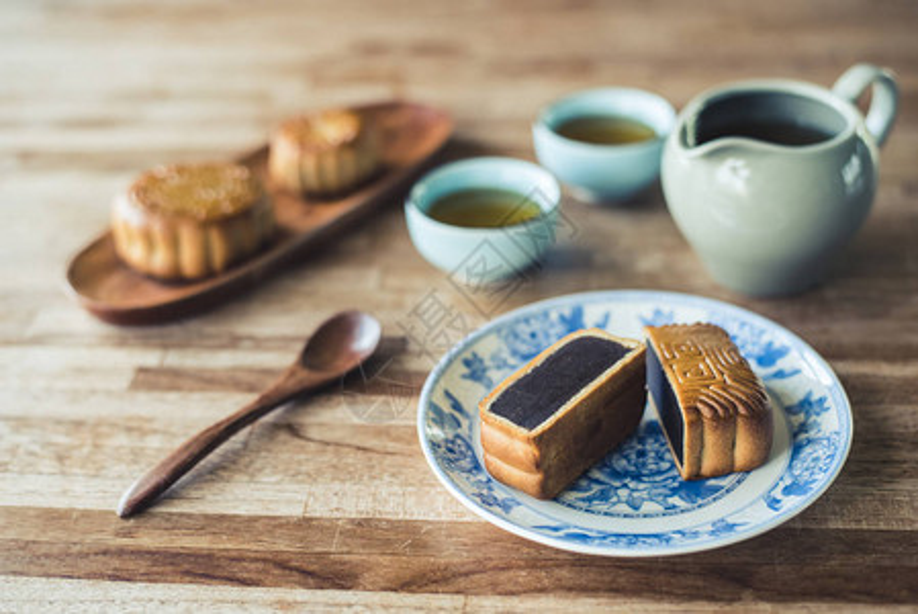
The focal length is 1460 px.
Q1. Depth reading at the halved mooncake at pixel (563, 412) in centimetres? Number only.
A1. 52.5

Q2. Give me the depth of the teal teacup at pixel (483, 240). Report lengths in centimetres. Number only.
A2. 63.9

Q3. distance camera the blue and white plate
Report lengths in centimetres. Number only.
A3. 55.1

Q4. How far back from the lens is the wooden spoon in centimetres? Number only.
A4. 59.4

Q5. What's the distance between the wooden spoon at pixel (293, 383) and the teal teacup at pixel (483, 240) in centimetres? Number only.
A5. 10.9

